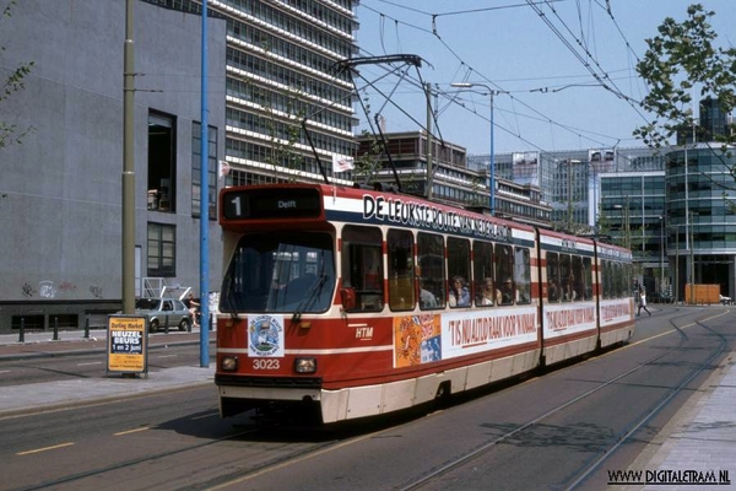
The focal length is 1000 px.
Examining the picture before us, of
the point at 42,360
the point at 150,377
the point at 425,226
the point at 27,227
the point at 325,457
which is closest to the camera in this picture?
the point at 325,457

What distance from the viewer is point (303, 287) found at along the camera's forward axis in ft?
39.6

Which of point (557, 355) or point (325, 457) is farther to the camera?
point (557, 355)

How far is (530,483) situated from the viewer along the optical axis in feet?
31.6

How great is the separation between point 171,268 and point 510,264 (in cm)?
4026

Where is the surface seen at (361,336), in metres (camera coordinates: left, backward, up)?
(0.08, -12.30, -1.13)

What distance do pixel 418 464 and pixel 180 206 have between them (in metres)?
48.0

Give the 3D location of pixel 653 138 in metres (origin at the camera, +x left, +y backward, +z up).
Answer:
(-3.32, -11.59, 1.25)

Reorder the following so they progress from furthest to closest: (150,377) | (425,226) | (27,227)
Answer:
(27,227)
(150,377)
(425,226)

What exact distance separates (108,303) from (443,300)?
38879 mm

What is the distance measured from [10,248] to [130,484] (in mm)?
38381

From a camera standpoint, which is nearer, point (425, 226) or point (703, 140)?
point (703, 140)

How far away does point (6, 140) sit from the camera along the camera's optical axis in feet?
146

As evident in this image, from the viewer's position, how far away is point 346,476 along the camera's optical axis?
9.77m

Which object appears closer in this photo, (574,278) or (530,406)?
(530,406)

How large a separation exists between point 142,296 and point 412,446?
43.8 metres

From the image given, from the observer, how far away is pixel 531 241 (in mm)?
20219

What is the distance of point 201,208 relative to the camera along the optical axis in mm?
23906

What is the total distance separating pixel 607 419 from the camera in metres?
14.4

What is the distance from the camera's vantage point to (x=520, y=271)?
1903 cm

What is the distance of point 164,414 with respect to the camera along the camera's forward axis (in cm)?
1514

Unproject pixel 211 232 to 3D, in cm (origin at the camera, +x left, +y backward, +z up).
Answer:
(894, -5691, 74)

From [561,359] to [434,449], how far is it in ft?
37.1
